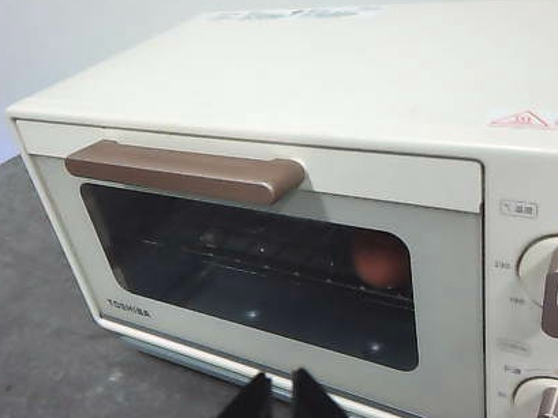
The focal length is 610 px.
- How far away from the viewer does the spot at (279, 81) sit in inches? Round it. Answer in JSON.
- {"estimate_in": 13}
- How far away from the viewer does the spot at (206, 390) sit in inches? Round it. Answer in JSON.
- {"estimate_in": 17}
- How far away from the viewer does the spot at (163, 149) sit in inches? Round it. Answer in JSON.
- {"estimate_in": 13}
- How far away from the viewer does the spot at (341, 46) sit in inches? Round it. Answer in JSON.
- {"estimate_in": 15}
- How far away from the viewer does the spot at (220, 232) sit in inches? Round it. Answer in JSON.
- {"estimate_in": 19}
